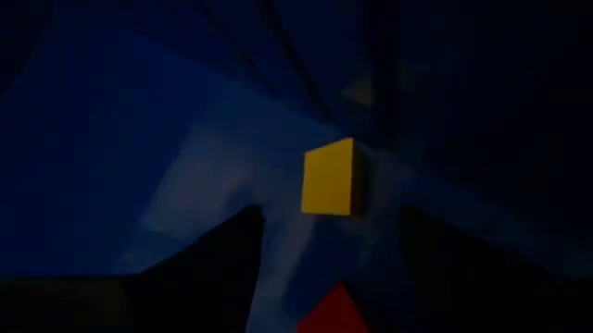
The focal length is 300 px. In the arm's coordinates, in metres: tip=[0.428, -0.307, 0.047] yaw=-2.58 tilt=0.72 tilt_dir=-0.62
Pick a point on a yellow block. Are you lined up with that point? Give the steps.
Yellow block: at (330, 178)
Spot straight below the gripper: (343, 228)
Offset right in the picture ≈ 0.000 m
Offset up in the picture ≈ 0.018 m
Picture right, in the arm's axes = (cos(yaw), sin(yaw)) = (cos(-2.58), sin(-2.58)) = (-0.846, -0.533)
Picture up, in the arm's axes = (-sin(yaw), cos(yaw)) = (0.533, -0.846)
Move = offset right × picture right + offset up × picture up = 0.000 × (-0.846, -0.533) + 0.018 × (0.533, -0.846) = (0.010, -0.015) m
Goal = tip + move = (0.428, -0.307) + (0.010, -0.015) = (0.438, -0.322) m
Length of the move = √(0.010² + (-0.015)²) = 0.018 m
Lined up (within 0.02 m)? 0.018 < 0.02, so yes
